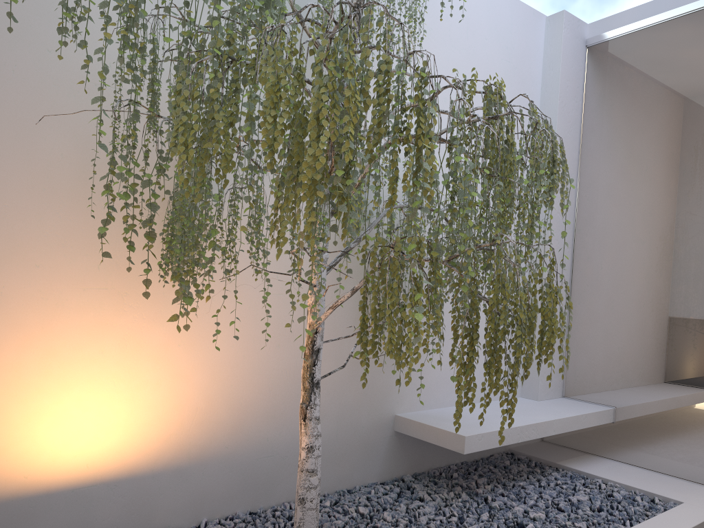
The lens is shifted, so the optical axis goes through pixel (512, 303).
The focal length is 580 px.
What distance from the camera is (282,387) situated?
3152mm

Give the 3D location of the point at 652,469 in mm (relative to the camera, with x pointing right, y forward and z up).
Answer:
(978, 4024, -1161)

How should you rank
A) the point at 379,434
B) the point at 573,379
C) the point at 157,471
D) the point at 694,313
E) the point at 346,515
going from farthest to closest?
the point at 573,379 > the point at 694,313 > the point at 379,434 > the point at 346,515 > the point at 157,471

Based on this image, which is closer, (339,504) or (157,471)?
(157,471)

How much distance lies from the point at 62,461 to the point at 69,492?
0.14 meters

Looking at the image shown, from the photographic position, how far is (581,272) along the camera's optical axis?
14.8ft

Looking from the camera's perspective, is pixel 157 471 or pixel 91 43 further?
pixel 157 471

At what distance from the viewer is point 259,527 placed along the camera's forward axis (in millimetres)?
2869

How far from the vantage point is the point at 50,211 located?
7.87 feet

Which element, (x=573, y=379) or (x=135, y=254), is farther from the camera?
(x=573, y=379)

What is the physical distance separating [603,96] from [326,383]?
9.50ft

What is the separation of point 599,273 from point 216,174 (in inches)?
117

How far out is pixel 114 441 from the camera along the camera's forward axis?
2.61m

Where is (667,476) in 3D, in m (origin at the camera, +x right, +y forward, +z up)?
(1.06, 3.92, -1.18)

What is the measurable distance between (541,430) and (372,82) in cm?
238

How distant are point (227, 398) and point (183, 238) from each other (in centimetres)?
98

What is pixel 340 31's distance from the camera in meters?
1.66

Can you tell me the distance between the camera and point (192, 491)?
112 inches

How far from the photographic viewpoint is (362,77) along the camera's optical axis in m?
1.70

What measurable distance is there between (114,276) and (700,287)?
3.26m

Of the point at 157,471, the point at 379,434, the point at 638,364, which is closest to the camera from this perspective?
the point at 157,471

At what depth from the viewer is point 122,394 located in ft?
8.59

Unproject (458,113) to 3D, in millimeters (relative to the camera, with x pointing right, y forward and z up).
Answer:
(-223, 2146, 705)
